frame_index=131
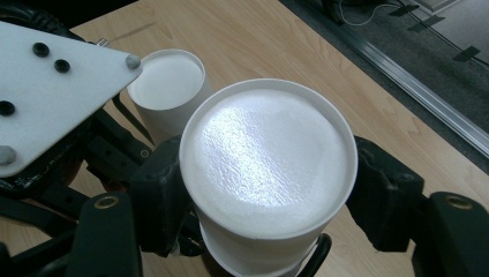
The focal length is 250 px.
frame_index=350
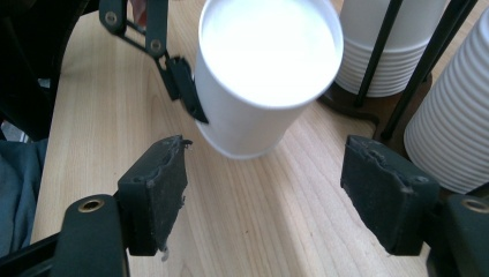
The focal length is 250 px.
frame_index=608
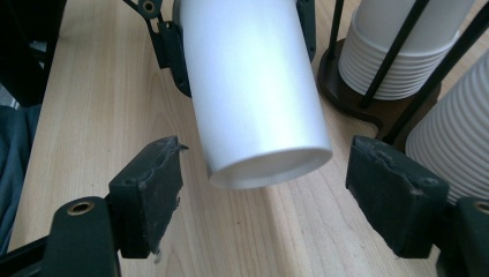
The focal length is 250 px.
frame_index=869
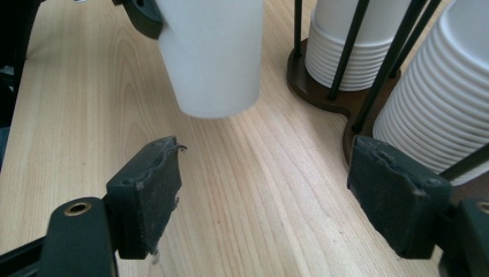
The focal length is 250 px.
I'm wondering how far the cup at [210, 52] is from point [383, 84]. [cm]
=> 11.5 cm
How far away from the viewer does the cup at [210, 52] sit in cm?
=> 12.0 cm
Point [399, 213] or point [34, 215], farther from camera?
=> Point [34, 215]
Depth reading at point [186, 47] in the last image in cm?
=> 12.0 cm
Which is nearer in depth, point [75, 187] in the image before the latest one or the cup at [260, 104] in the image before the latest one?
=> The cup at [260, 104] in the image before the latest one
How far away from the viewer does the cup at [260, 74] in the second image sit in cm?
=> 11.6 cm
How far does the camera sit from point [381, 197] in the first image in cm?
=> 7.1 cm
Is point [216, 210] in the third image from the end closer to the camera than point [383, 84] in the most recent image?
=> No
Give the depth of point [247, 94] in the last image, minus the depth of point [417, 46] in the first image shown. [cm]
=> -102.0 cm
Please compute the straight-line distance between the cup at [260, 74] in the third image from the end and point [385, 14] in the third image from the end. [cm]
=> 9.9 cm
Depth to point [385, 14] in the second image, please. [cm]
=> 15.3 cm
